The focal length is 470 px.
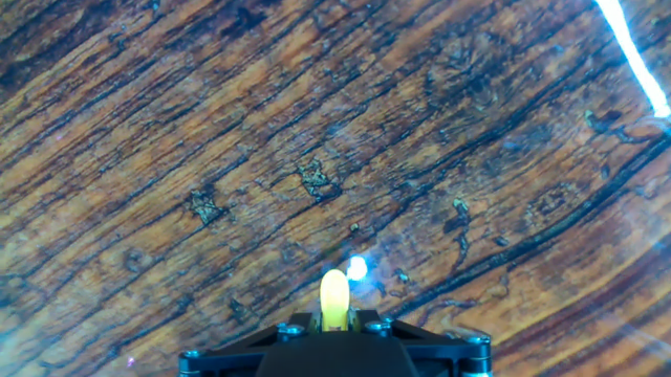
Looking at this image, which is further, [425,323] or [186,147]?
[425,323]

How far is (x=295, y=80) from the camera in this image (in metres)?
0.306

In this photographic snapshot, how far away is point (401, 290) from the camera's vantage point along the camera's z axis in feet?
1.094

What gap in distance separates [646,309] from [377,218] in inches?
8.15

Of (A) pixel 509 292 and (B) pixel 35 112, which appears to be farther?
(A) pixel 509 292

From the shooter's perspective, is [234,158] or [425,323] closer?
[234,158]

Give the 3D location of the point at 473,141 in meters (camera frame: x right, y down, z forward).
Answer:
(0.090, -0.036, 0.317)

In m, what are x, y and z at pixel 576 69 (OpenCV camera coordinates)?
(0.155, -0.082, 0.311)

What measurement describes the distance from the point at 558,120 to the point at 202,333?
28.3cm

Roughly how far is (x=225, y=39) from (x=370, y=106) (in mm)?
101

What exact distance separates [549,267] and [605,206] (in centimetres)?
5.6

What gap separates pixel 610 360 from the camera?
34.8 centimetres

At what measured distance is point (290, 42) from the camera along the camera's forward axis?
30.2cm

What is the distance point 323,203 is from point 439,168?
8.2cm

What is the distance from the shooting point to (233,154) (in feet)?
1.026

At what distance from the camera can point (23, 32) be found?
29.4 cm

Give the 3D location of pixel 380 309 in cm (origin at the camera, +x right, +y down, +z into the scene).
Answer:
(2.9, 8.1, 33.5)

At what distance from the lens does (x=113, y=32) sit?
0.973 feet

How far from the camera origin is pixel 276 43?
0.989 ft

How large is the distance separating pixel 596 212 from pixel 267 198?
226 millimetres

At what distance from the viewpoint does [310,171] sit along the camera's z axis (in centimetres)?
31.7
